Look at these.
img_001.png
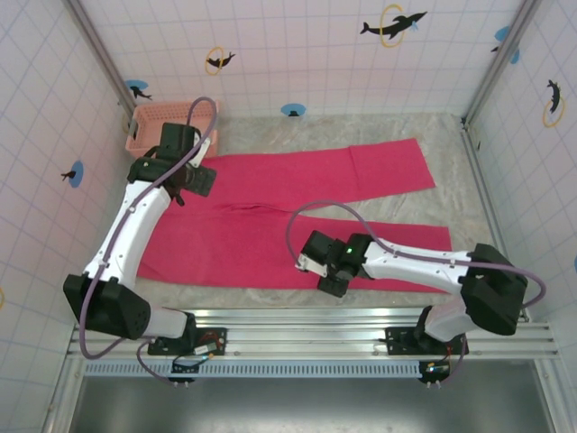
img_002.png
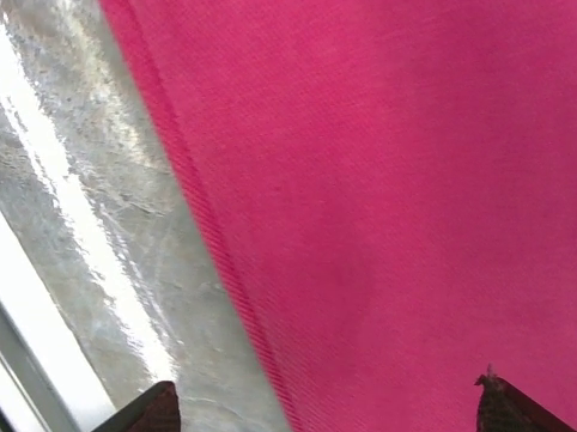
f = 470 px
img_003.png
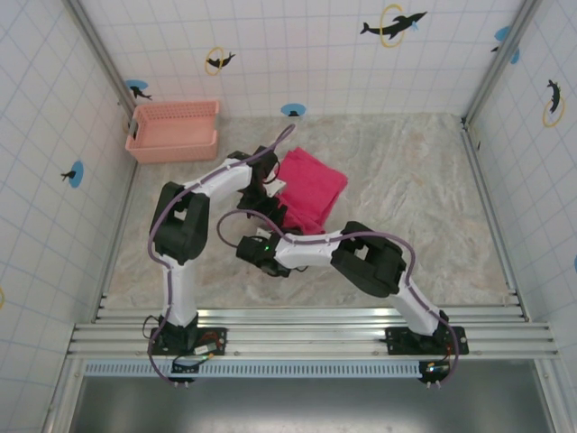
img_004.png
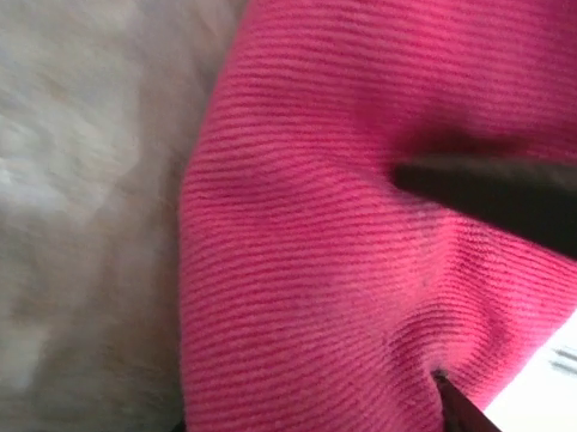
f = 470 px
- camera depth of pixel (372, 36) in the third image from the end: 12 centimeters.
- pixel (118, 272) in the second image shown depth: 13 centimeters.
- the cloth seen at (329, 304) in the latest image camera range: 6 centimeters.
